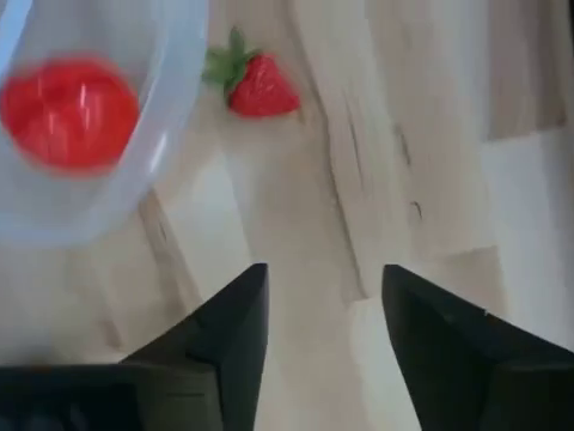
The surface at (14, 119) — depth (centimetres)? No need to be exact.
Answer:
17 centimetres.
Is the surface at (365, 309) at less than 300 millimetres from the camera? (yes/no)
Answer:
Yes.
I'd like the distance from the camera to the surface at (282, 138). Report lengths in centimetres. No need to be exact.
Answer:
21 centimetres.
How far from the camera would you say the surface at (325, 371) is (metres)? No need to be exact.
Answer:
0.22 metres.
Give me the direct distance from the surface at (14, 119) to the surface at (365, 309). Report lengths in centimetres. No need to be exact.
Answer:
19 centimetres.
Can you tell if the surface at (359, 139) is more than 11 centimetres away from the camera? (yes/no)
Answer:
Yes.
